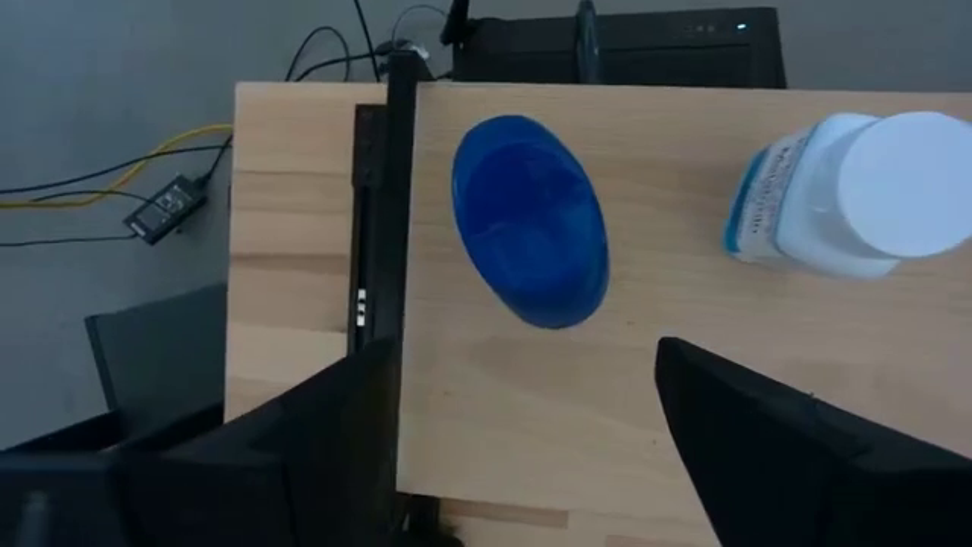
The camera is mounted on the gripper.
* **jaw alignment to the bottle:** right 0.09 m; up 0.03 m
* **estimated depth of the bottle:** 0.13 m
